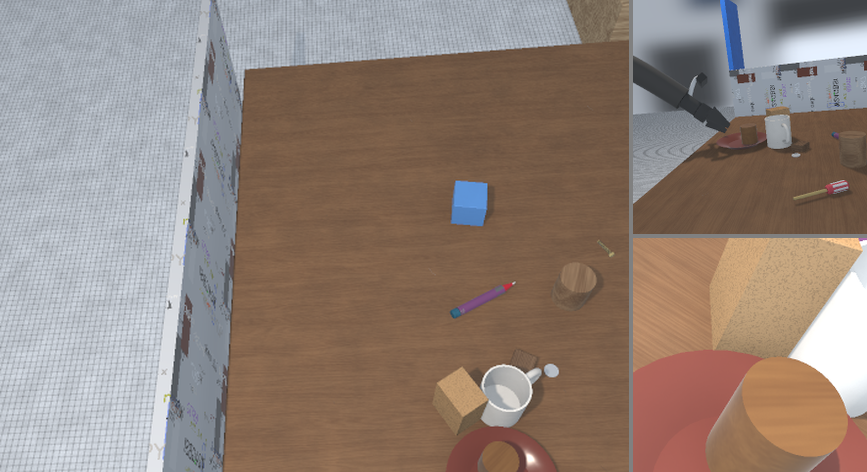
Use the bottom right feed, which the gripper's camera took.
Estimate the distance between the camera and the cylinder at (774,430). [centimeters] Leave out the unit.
17.7

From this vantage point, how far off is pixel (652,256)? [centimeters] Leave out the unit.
30.5

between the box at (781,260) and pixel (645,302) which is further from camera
pixel (645,302)

